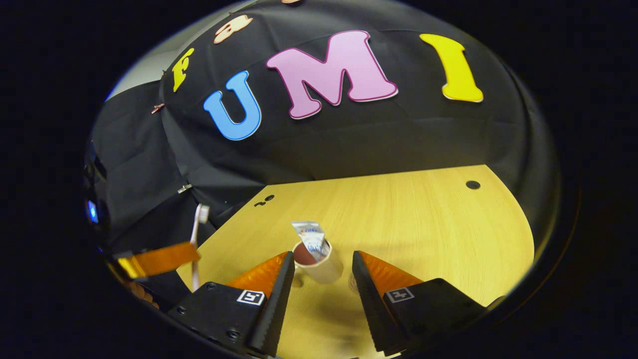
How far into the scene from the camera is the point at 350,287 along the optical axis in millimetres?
232

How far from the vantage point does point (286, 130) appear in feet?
1.85

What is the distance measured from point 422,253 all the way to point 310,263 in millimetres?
219

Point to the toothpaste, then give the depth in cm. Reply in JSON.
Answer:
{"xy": [311, 237], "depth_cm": 23.7}

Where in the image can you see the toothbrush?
[196,225]

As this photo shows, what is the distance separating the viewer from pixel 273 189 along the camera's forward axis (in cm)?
82.8

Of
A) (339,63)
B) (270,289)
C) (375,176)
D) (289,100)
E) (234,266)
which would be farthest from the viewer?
(375,176)

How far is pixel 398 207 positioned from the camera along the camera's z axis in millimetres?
388

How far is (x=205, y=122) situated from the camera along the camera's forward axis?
0.59 metres

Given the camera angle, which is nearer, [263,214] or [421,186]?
[421,186]

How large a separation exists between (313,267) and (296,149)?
1.668 ft

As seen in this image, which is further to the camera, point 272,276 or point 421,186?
point 421,186

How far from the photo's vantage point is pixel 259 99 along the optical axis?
1.603 feet

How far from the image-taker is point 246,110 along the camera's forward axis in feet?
1.71

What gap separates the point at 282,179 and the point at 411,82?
719mm

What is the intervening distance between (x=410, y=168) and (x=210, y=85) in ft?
3.04

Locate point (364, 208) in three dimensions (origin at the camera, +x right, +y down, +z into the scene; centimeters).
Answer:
(12.8, 8.0, 43.8)

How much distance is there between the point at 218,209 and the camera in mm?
869

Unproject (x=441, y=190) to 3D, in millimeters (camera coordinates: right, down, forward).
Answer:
(353, 23, 364)

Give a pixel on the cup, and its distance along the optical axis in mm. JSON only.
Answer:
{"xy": [321, 267], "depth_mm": 224}
